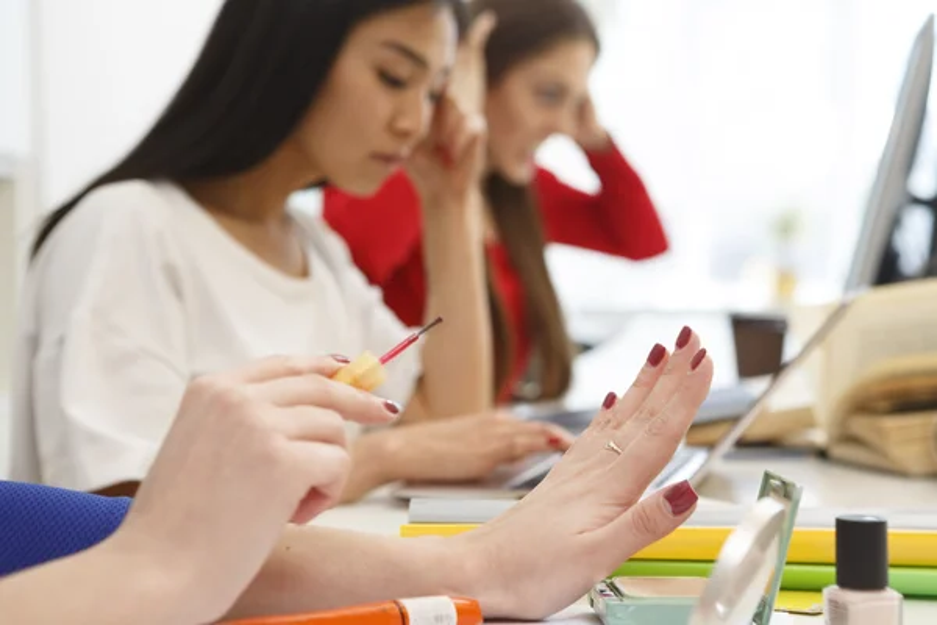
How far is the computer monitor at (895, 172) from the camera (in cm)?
144.8
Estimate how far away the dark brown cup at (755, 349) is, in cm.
222.0
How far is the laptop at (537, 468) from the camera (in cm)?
140.2
